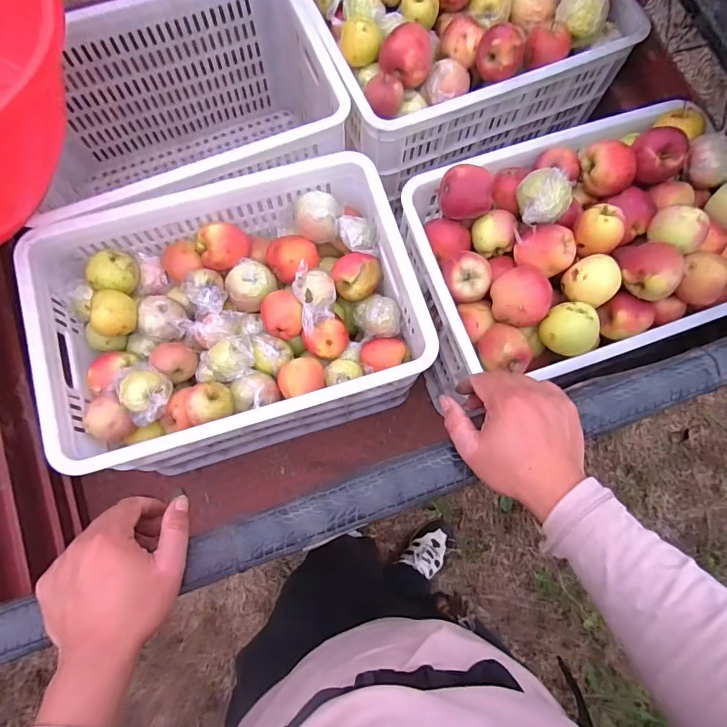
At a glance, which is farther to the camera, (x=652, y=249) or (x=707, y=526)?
(x=707, y=526)

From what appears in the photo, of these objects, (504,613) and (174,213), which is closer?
(174,213)

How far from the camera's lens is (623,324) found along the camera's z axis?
0.648 meters

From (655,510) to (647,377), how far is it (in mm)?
1105

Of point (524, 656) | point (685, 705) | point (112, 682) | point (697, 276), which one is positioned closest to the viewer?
point (685, 705)

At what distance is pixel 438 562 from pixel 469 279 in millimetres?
906

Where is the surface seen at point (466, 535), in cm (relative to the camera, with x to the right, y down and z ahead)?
(30.0, 50.2, 131.2)

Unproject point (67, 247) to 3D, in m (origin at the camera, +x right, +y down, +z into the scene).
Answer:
(-0.429, -0.167, 0.679)

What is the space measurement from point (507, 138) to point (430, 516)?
0.989 meters

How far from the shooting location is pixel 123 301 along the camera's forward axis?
2.214 ft

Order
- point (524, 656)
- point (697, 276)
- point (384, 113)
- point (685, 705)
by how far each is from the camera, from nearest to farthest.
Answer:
1. point (685, 705)
2. point (697, 276)
3. point (384, 113)
4. point (524, 656)

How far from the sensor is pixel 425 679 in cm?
32.2

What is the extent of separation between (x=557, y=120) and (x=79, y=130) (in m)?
0.917

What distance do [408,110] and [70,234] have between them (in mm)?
543

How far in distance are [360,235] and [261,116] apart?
525 millimetres

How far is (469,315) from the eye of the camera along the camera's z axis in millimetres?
679

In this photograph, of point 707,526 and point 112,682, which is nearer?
point 112,682

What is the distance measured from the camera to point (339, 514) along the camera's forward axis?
423mm

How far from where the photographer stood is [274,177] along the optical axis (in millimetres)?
705

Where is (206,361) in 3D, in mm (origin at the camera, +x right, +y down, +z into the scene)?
(-237, -3, 697)

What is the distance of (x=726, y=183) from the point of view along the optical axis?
2.268ft

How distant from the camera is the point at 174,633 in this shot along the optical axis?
122.6 centimetres

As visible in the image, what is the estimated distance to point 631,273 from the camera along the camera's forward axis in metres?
0.623
